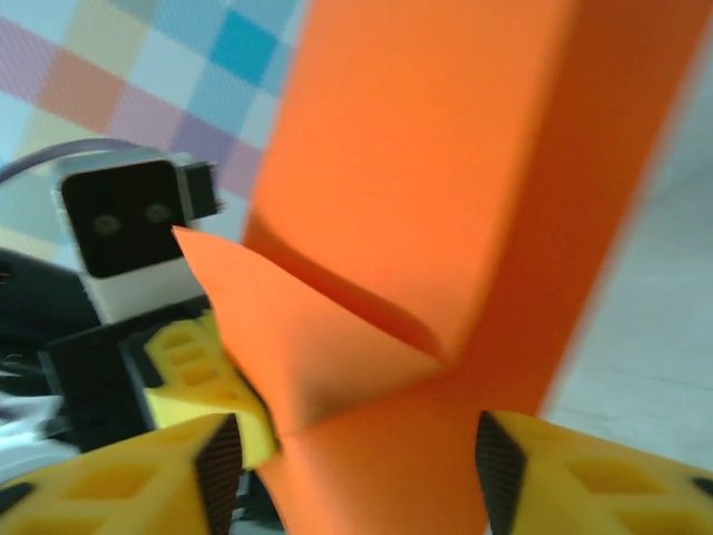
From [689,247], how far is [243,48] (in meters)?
0.653

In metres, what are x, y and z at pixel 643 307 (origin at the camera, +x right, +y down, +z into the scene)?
(0.234, 0.030, 0.348)

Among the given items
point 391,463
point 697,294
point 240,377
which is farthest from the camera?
point 697,294

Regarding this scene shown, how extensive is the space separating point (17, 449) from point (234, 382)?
346 mm

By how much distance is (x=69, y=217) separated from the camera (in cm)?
15.3

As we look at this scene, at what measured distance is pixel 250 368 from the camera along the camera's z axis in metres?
0.128

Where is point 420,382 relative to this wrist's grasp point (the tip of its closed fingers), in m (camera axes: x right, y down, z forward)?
(0.015, -0.007, 0.014)

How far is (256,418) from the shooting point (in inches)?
4.72

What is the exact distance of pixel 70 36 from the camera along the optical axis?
0.588 meters

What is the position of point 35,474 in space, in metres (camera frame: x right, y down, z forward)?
(-0.048, 0.031, 0.066)

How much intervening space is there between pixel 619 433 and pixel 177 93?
2.287 ft

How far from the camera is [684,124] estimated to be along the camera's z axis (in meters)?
0.371

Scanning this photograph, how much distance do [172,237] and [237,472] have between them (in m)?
0.109

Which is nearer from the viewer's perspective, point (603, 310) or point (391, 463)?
point (391, 463)

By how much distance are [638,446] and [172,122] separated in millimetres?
697

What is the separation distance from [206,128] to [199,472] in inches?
27.61

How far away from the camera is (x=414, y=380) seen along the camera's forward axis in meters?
0.106

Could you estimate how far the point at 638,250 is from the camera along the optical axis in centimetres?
36.6

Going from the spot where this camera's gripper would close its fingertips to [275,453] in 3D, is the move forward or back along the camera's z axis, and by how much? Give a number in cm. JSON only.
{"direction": "forward", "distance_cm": 2.9}

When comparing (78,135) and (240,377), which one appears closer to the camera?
(240,377)

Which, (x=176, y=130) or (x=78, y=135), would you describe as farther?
(x=176, y=130)

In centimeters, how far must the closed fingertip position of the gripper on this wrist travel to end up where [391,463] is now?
2.3

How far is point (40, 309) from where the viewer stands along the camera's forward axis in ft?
0.703

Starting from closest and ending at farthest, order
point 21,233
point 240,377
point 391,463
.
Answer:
1. point 391,463
2. point 240,377
3. point 21,233

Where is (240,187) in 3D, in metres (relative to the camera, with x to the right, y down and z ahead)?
(-0.188, -0.137, 0.738)

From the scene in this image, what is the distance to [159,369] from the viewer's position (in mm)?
136

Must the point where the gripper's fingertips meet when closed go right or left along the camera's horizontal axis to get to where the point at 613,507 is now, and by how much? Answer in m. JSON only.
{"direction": "right", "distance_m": 0.033}
